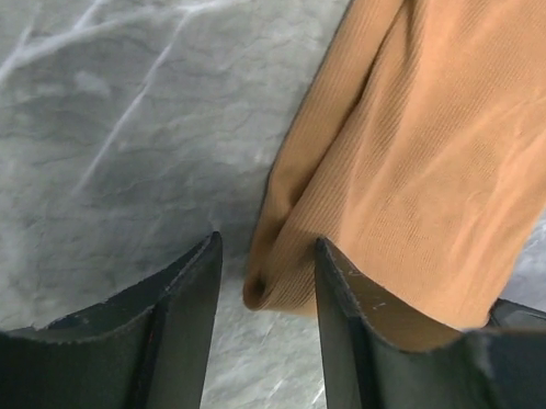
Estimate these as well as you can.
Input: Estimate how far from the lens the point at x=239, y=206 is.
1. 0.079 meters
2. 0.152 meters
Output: 2
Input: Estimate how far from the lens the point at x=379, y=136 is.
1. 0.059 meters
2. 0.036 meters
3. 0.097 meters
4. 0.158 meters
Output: 4
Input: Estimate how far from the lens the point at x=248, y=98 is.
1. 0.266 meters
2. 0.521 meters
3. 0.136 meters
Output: 3
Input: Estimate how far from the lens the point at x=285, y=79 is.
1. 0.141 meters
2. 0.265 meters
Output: 1
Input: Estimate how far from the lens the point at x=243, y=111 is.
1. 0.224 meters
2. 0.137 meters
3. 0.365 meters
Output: 2
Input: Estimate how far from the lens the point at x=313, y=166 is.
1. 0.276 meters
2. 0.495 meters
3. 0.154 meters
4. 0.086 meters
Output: 3
